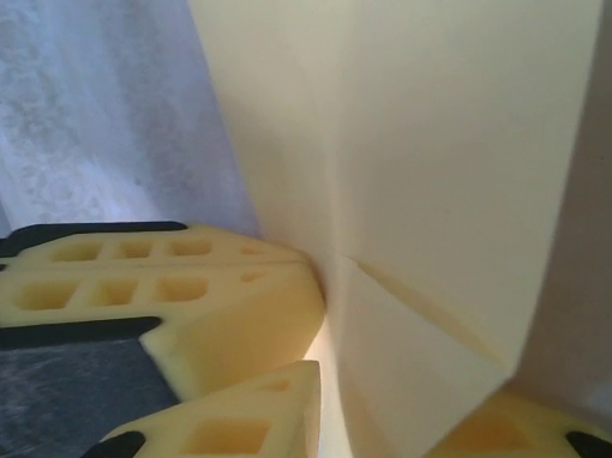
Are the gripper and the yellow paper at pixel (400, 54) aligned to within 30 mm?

no

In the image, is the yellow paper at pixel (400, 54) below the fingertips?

no

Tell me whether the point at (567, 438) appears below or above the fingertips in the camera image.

below

